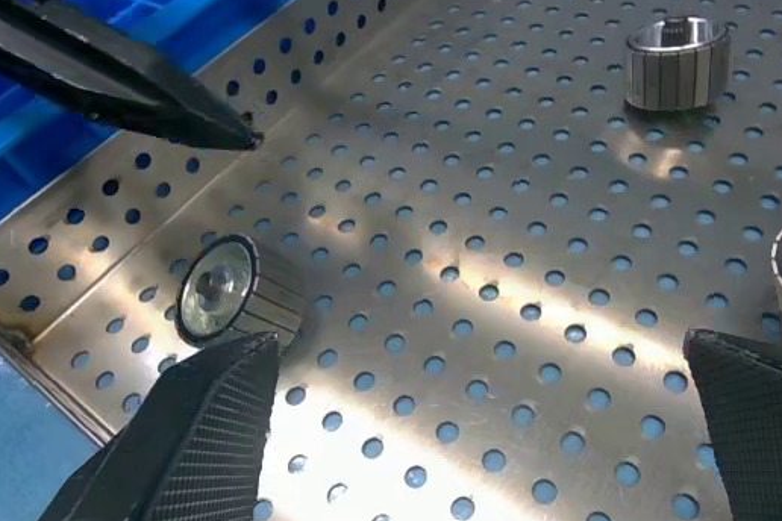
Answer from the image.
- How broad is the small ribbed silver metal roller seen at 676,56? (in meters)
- Close to 0.04 m.
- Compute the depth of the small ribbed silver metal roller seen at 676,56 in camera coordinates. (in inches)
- 9 in or so.
